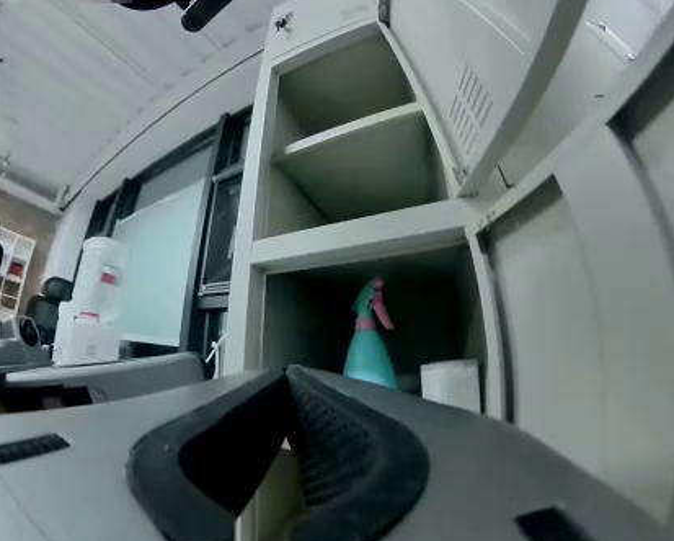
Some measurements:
**Question:** how far away is the teal spray bottle located at <369, 337> from the camera in this shot
**Answer:** Roughly 0.350 m

**Question:** The white container located at <452, 386> from the teal spray bottle located at <369, 337>, distance?
**Answer:** Roughly 0.127 m

**Question:** distance the surface at <128, 339> and the surface at <366, 196>
**Answer:** Roughly 2.076 m

**Question:** Checking: how far is the white container located at <452, 386> from my camera right now?
**Answer:** Roughly 0.261 m

**Question:** How much is the distance from the surface at <345, 388> to the surface at <239, 152>?
**Answer:** Roughly 2.049 m

**Question:** Say the depth of the surface at <79, 314>.
**Answer:** Roughly 0.844 m

